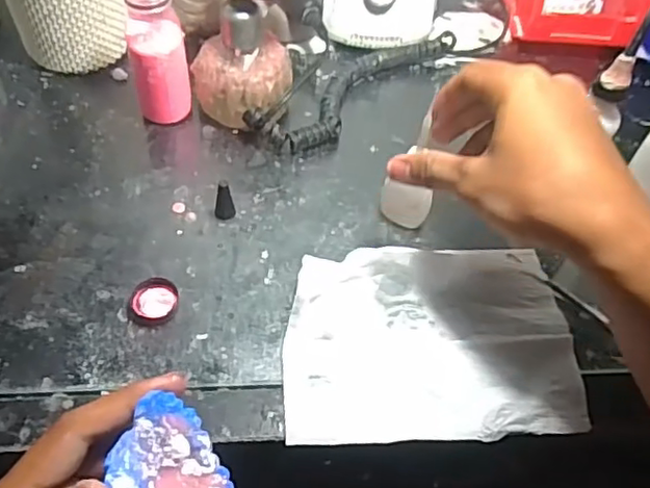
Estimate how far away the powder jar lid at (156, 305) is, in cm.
41.6
